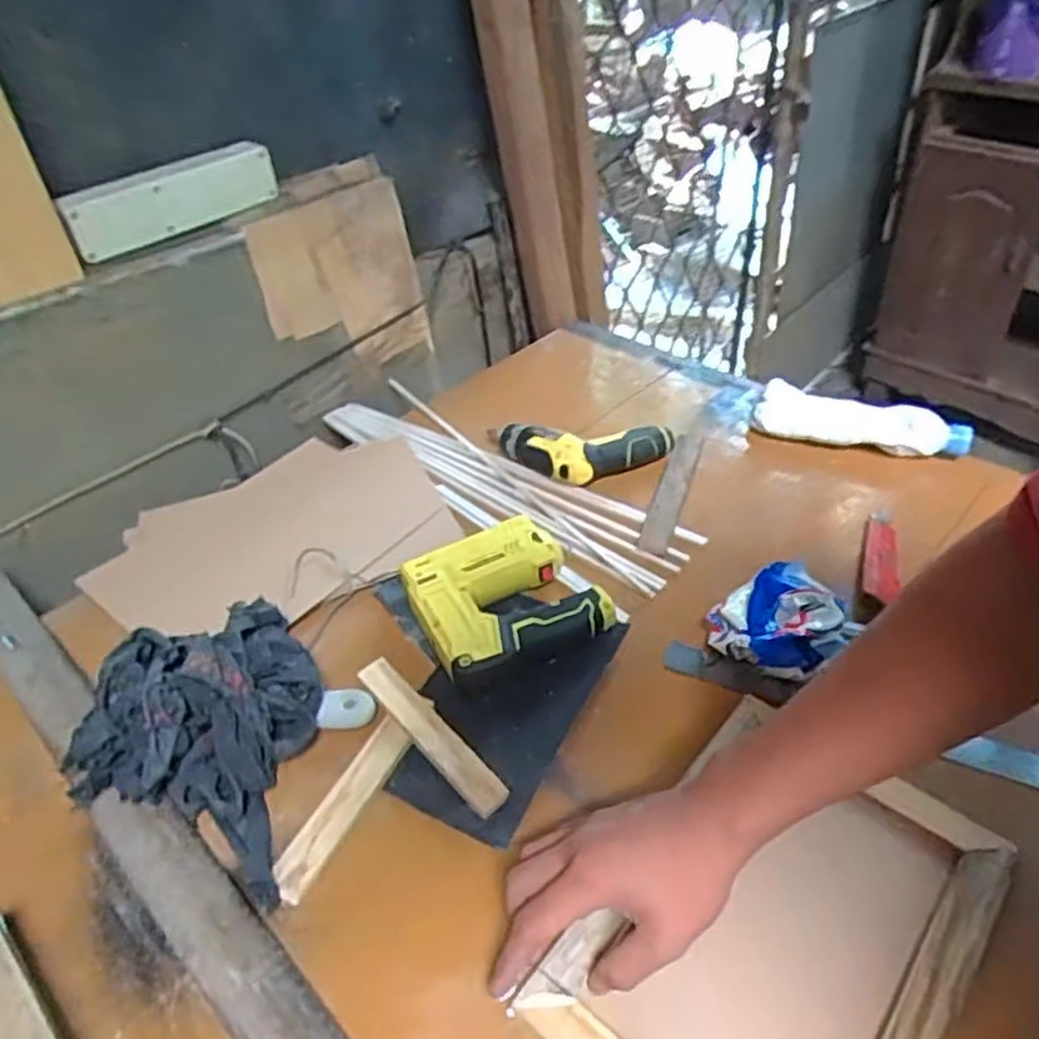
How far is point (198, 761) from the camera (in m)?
0.568
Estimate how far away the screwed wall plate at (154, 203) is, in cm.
81.6
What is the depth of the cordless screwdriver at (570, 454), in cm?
87.1
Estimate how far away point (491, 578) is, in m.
0.684
